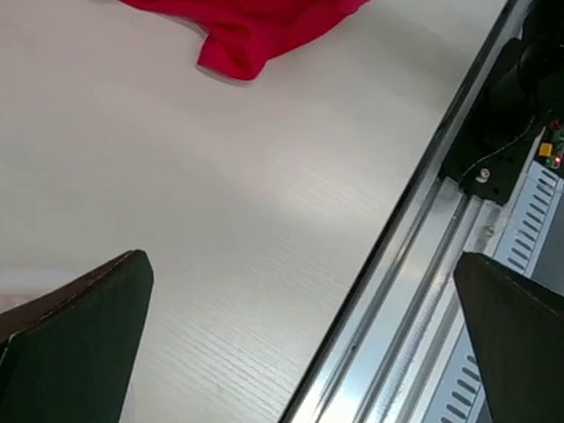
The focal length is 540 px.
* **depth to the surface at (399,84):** 51.9 cm
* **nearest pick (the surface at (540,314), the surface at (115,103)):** the surface at (540,314)
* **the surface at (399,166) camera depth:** 48.4 cm
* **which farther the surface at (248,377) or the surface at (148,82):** the surface at (148,82)
